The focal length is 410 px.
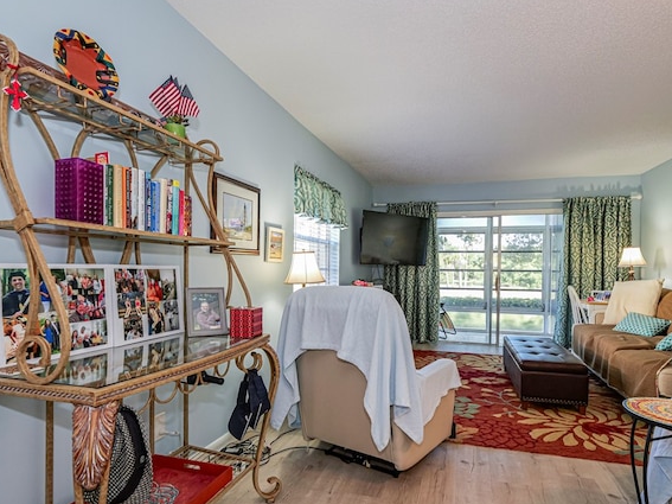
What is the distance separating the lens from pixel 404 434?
2.15 m

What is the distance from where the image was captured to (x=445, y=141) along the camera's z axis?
4.39 metres

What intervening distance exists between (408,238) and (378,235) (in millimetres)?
539

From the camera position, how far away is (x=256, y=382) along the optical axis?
2015 mm

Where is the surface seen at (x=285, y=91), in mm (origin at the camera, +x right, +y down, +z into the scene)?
(-394, -1244, 3280)

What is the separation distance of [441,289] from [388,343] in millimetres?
5059

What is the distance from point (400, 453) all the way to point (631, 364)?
2251mm

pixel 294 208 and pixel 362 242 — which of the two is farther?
pixel 362 242

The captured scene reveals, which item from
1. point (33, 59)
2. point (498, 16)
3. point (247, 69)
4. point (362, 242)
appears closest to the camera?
point (33, 59)

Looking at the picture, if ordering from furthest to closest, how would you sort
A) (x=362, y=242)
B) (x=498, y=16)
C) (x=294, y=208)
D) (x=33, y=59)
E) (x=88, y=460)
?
(x=362, y=242) → (x=294, y=208) → (x=498, y=16) → (x=33, y=59) → (x=88, y=460)

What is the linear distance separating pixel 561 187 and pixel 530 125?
106 inches

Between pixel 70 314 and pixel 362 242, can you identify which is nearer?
pixel 70 314

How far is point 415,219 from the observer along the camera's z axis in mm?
6285

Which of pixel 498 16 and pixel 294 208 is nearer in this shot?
pixel 498 16

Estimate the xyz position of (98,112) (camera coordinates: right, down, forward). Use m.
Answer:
(-0.90, -0.53, 1.62)

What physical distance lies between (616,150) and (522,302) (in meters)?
2.83

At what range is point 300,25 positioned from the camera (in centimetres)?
236

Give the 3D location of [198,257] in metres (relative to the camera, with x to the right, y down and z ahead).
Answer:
(-0.81, 0.04, 2.48)

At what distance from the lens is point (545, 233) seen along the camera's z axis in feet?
21.0

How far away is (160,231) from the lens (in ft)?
5.73

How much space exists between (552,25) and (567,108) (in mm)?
1345

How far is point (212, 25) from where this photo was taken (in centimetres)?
243

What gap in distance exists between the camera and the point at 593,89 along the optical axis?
9.92ft
